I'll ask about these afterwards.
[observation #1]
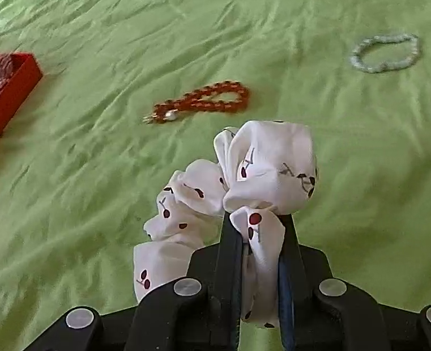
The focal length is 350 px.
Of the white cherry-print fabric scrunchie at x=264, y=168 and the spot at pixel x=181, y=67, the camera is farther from the spot at pixel x=181, y=67.
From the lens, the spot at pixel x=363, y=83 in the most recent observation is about 0.230 m away.
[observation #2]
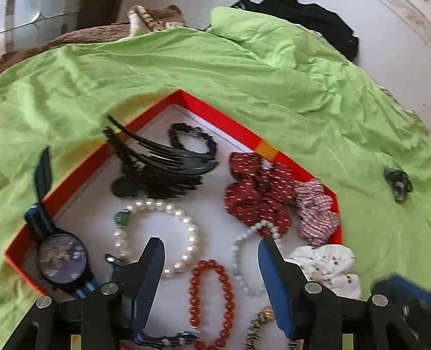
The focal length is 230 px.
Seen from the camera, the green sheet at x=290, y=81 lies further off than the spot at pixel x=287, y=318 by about 0.420 m.
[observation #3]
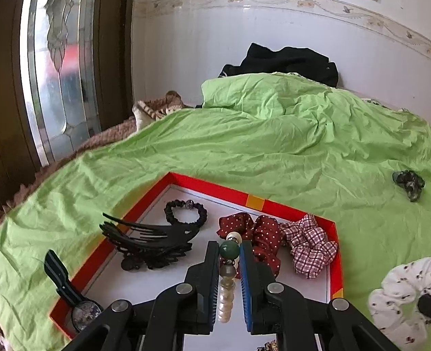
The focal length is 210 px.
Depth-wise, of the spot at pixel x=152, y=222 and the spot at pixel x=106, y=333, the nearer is the spot at pixel x=106, y=333.
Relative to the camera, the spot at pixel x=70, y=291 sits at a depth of 0.146 m.
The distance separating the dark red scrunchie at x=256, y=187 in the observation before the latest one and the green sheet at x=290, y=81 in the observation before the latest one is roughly 0.366 m.
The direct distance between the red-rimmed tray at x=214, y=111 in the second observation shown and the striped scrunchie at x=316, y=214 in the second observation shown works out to 0.177 m.
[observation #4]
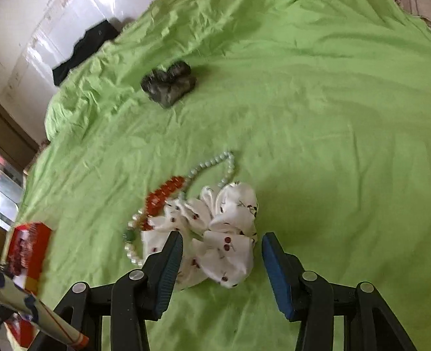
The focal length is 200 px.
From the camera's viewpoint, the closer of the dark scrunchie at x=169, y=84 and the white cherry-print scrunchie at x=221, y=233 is the white cherry-print scrunchie.
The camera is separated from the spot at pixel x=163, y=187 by 0.214 m.
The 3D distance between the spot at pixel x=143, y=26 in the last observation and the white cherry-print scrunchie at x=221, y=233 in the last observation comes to 0.485 m.
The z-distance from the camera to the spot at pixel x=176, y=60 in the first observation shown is 0.294 m.
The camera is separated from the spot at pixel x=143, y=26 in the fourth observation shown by 0.356 m.
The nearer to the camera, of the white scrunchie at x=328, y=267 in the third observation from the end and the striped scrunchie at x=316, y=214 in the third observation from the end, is the white scrunchie.
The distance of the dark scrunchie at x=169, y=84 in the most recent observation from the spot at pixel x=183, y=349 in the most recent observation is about 0.349 m.
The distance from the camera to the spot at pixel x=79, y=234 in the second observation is 0.151 m.
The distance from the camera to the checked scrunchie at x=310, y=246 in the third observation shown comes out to 0.232 m.
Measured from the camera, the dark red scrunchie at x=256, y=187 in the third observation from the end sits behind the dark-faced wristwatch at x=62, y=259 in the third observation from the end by 0.105 m.
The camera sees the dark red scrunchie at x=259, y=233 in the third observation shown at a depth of 0.235 m.
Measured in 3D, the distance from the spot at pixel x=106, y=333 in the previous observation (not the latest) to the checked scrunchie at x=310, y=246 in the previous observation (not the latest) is 0.242 m.
